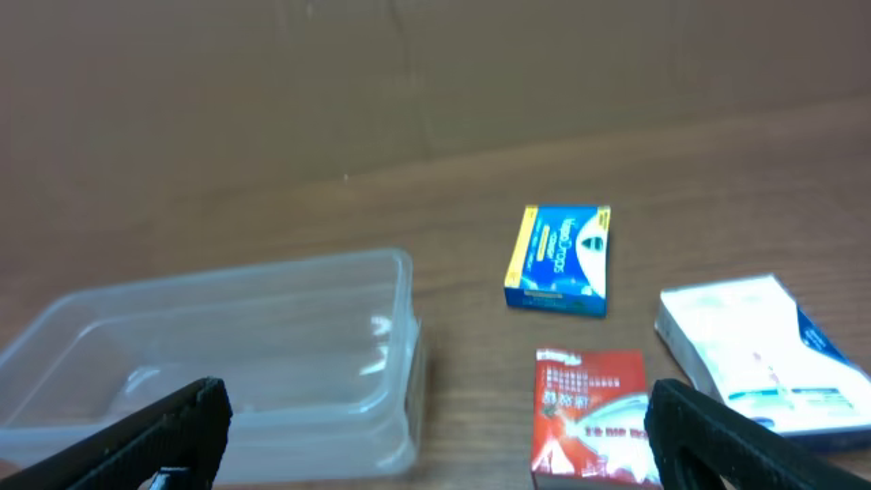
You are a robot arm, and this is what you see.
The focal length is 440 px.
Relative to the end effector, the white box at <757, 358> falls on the right.
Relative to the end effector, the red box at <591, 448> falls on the right.
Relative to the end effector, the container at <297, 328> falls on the left.
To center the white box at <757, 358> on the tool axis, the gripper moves 0.198 m right and 0.104 m down.
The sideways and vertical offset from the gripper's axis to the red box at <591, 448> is 0.093 m right and 0.144 m down.
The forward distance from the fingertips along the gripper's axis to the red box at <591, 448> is 0.112 m.
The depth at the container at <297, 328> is 0.385 m.
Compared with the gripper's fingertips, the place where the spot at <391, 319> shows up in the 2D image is higher.
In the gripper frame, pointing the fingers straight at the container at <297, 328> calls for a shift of 0.119 m left and 0.157 m down.
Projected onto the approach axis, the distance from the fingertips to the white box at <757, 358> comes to 0.143 m.
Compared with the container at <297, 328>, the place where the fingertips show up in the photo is lower.
